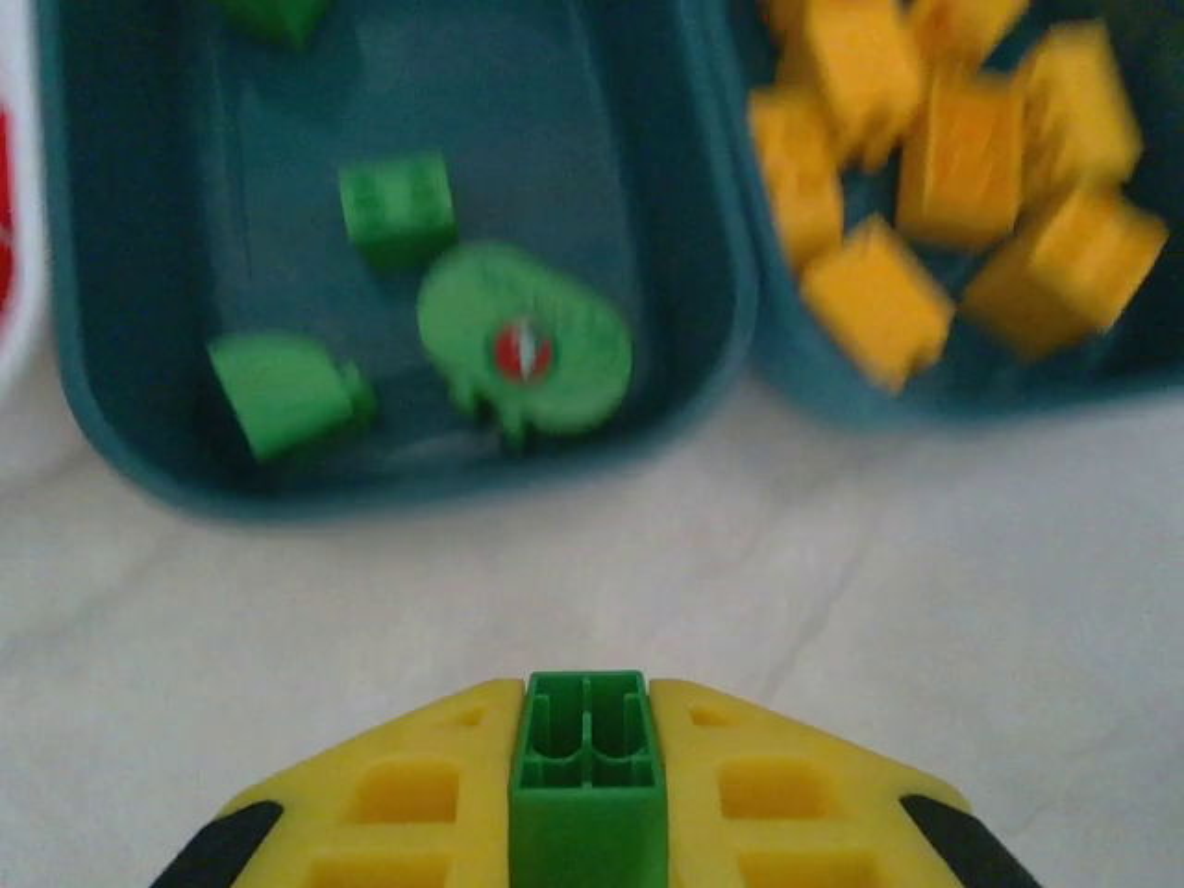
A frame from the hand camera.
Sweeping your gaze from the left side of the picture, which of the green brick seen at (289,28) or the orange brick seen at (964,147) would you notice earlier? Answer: the green brick
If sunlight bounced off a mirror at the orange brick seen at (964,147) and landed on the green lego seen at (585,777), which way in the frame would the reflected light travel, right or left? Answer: left
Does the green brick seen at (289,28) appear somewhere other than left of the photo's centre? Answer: no
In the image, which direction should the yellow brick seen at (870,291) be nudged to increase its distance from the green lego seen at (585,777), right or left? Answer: right
